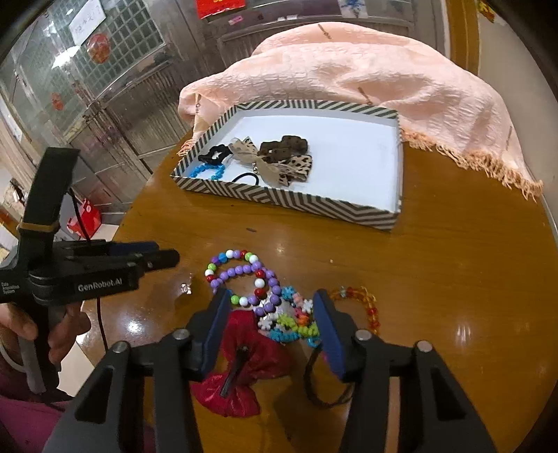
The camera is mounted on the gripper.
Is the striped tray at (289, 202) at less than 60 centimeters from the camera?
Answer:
yep
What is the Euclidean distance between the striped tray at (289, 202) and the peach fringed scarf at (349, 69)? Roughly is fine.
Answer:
about 32 centimeters
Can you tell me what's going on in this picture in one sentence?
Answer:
A black gripper reaches over a wooden table holding colourful beaded jewellery, a crimson fabric item, a striped-edge tray of hair accessories and a pink fringed cloth, while a hand holds a black device at the left.
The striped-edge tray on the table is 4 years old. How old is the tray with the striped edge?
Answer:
The tray is 4 years old.
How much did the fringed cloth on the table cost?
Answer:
The photo can't tell me what the cloth cost.
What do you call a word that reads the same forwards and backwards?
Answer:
A word that reads the same both ways is called a palindrome.
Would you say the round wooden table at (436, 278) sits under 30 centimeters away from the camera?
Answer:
yep
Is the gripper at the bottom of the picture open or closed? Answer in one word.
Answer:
Open
